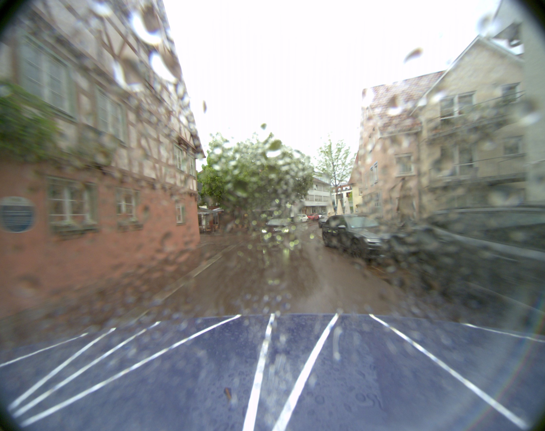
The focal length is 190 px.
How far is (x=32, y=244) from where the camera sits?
356cm

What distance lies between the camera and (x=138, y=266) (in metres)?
6.23

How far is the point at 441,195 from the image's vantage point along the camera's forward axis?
11.1 m

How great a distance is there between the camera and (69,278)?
417 centimetres

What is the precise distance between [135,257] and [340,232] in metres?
6.97

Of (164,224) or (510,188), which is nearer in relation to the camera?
(164,224)

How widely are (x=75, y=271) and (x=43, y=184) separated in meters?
1.95

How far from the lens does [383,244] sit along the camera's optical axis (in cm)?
528

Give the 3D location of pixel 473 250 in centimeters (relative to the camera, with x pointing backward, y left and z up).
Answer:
(-259, -271, -45)

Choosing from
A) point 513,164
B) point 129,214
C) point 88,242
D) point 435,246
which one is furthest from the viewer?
point 513,164

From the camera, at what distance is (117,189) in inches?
220

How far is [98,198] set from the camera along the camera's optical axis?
16.2 feet

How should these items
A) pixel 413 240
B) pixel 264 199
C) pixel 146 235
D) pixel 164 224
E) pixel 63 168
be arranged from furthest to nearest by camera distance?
pixel 264 199 > pixel 164 224 > pixel 146 235 > pixel 63 168 > pixel 413 240

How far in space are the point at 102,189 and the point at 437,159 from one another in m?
15.5

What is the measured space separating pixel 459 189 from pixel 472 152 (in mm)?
2465

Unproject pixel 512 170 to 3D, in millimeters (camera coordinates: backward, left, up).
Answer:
(-10159, -12710, 2498)

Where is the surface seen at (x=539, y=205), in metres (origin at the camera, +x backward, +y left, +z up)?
(-4.95, -6.89, 0.30)

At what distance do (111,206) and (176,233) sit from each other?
370 centimetres

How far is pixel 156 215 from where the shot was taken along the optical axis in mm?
7370

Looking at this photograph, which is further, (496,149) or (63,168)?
(496,149)

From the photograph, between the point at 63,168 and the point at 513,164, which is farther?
the point at 513,164

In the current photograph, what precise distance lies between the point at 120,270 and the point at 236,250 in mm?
4691

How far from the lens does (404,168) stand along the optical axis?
489 inches
